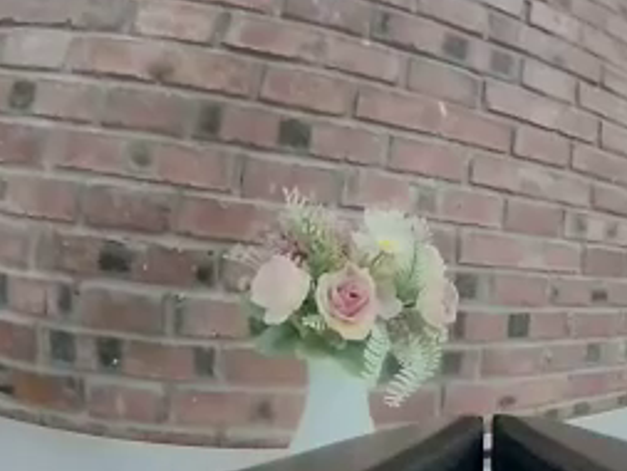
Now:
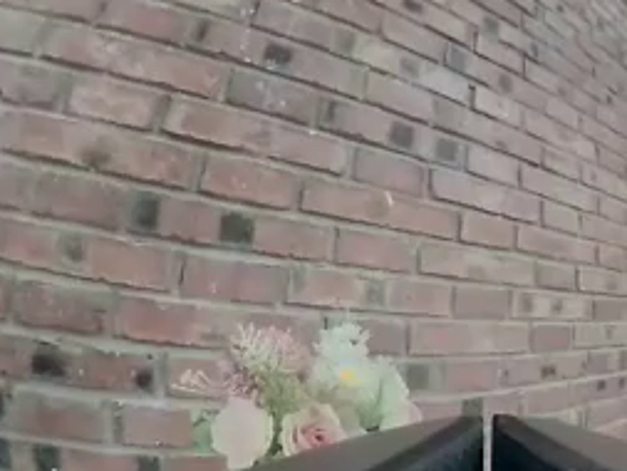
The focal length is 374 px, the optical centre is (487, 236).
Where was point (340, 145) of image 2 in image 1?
[393, 55]
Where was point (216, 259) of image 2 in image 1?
[275, 161]
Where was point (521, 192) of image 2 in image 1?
[578, 109]
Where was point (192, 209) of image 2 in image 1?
[252, 115]
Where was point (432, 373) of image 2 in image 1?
[481, 283]
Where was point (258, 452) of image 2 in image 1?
[293, 308]
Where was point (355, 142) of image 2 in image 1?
[408, 53]
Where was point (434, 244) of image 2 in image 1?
[487, 155]
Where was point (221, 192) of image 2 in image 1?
[280, 99]
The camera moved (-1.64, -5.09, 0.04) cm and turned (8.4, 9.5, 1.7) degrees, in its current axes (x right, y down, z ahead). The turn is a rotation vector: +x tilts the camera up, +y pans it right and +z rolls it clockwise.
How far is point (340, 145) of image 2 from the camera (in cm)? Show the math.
In image 1: (393, 55)
Lens distortion: too large to triangulate
Depth by eye ~ 49.4 cm
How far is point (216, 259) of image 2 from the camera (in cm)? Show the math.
In image 1: (275, 161)
Lens distortion: too large to triangulate
Depth by eye ~ 38.5 cm
